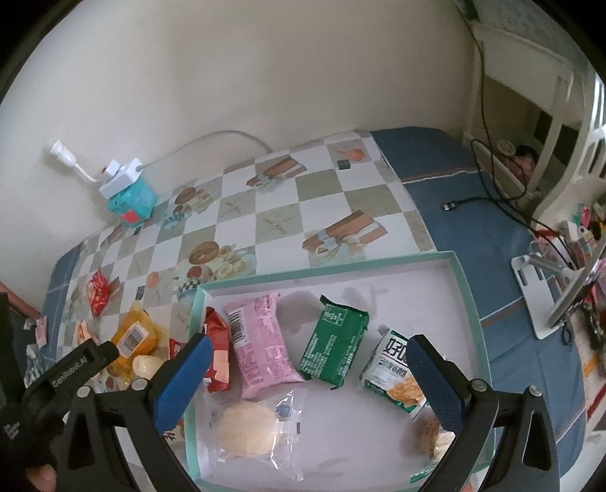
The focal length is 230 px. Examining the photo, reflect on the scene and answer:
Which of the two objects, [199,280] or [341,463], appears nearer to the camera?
[341,463]

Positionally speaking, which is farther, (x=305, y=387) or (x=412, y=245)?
(x=412, y=245)

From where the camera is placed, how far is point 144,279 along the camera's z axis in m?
0.318

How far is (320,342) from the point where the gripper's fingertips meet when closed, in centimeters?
7.6

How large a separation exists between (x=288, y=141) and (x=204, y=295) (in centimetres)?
32.6

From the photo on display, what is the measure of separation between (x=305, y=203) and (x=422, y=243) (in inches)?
6.67

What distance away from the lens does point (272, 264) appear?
0.925ft

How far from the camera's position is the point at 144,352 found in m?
0.233

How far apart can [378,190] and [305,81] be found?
9.25 inches

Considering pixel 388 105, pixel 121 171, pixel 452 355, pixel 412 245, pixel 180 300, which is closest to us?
pixel 452 355

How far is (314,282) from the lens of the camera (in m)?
0.252

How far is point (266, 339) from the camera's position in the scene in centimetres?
19.9

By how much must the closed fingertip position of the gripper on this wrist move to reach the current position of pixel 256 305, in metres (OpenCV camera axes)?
(-0.050, 0.001, 0.090)

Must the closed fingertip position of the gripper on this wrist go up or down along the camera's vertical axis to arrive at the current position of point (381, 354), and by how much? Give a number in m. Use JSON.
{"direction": "down", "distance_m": 0.038}

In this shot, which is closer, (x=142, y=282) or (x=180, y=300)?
(x=180, y=300)

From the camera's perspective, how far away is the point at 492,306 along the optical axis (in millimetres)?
201

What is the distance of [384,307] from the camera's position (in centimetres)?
22.9

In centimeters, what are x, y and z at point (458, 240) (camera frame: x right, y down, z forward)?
(19.2, -3.3, 25.0)

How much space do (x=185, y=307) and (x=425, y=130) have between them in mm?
546

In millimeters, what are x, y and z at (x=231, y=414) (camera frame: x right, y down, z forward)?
(-67, 130, 167)

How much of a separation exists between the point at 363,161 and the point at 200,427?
1.429ft

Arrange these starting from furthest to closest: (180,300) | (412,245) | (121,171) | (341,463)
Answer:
1. (121,171)
2. (180,300)
3. (412,245)
4. (341,463)

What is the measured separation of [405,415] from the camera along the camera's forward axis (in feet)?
0.559

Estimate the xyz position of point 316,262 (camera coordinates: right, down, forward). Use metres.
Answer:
(0.010, -0.005, 0.273)

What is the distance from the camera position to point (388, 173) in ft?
1.072

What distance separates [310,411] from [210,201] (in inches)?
14.18

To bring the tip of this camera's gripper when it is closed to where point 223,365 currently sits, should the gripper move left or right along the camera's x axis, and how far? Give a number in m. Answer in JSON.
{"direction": "left", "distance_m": 0.077}
